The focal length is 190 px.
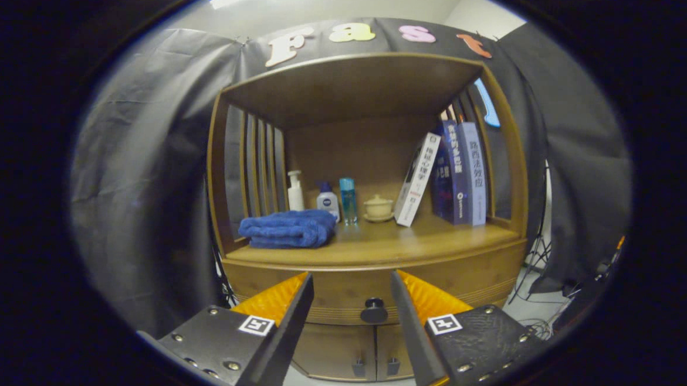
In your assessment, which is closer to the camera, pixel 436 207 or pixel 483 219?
pixel 483 219

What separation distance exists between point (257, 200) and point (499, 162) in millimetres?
857

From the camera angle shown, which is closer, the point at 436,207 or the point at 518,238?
the point at 518,238

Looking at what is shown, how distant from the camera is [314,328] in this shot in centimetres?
24.7

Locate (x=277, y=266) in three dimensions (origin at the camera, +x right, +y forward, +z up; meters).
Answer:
(-0.107, 0.274, -0.132)

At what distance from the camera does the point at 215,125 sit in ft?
0.99

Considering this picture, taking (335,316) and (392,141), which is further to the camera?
(392,141)

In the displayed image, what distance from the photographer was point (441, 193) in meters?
0.45

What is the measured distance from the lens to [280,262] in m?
0.28

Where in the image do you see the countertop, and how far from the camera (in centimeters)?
(398, 240), 33.1 centimeters

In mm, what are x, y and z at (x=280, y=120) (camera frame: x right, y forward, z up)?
(-200, 546, 261)

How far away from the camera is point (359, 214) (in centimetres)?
60.8

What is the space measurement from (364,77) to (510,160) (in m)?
0.35

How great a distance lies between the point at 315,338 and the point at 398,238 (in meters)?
0.27

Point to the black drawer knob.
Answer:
(374, 310)

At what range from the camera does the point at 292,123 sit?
1.907ft

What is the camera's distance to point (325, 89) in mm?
392

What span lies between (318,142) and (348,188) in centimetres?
23.0

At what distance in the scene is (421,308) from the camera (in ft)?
0.26
